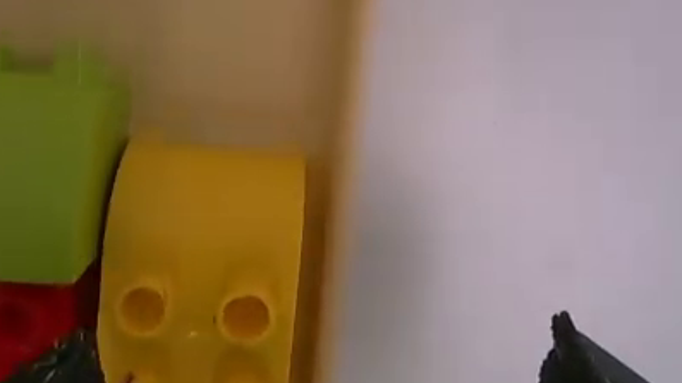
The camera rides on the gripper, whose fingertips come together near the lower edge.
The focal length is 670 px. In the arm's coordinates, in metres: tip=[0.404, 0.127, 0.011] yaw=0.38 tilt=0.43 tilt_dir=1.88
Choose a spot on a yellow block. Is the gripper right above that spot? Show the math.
Yellow block: pixel (208, 308)
Going straight down, the gripper lands at: (312, 300)
Offset right in the image: about -0.017 m
Offset up in the image: about 0.007 m
Image right, in the arm's axes = (cos(yaw), sin(yaw)) = (cos(0.38), sin(0.38)) = (0.929, 0.371)
Image up, in the arm's axes = (-sin(yaw), cos(yaw)) = (-0.371, 0.929)
Move = offset right * image right + offset up * image up = -0.017 * (0.929, 0.371) + 0.007 * (-0.371, 0.929) = (-0.018, 0.000) m
Target = tip + move = (0.404, 0.127) + (-0.018, 0.000) = (0.386, 0.127) m
Length of the move = sqrt((-0.018)^2 + 0.000^2) = 0.018 m
Lined up (within 0.02 m)? 0.018 < 0.02, so yes
